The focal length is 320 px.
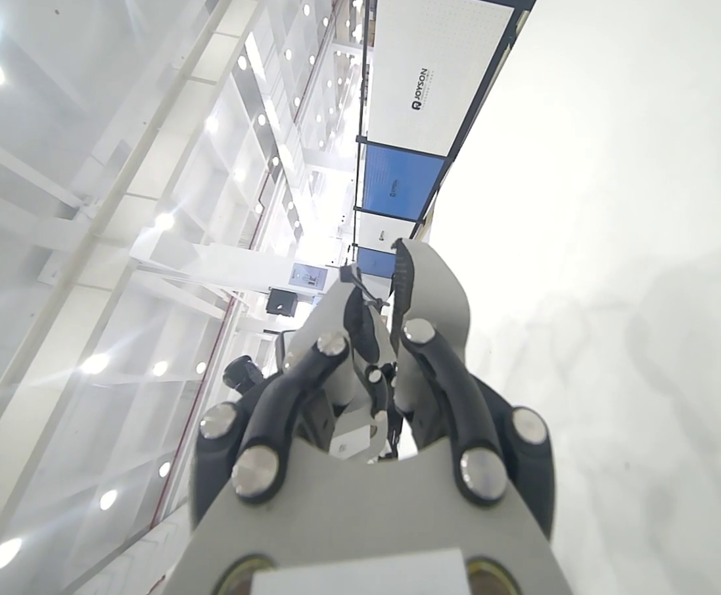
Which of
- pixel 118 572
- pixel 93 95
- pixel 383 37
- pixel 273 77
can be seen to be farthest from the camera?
pixel 273 77

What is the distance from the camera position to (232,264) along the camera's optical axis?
5.90 m

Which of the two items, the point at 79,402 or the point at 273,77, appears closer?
the point at 79,402

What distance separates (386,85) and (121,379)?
630.2cm

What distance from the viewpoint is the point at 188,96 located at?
5475 millimetres

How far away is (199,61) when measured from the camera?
5589 millimetres

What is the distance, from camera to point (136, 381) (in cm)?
583.8

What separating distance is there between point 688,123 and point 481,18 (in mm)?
2490

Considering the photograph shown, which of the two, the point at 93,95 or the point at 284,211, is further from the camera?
the point at 284,211

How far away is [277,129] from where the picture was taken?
7.14m

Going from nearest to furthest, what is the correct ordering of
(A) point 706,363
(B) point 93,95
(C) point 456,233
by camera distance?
(A) point 706,363 → (C) point 456,233 → (B) point 93,95

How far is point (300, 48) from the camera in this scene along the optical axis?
7.26m

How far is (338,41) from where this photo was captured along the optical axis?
712.5 centimetres

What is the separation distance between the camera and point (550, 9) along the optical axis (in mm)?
252

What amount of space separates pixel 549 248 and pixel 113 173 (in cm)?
695.5

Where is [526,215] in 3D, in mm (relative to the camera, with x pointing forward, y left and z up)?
(241, -145, 71)

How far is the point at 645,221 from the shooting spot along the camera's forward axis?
0.13 m

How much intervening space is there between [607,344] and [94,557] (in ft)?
27.38

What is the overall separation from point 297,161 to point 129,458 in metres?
7.24

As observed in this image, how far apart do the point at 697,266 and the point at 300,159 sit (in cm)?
864.4

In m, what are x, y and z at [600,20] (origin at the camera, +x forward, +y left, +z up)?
(0.177, -0.169, 0.194)

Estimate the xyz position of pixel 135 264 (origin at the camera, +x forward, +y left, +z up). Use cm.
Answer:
(510.4, 370.2, 58.3)

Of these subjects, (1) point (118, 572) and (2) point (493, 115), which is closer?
(2) point (493, 115)
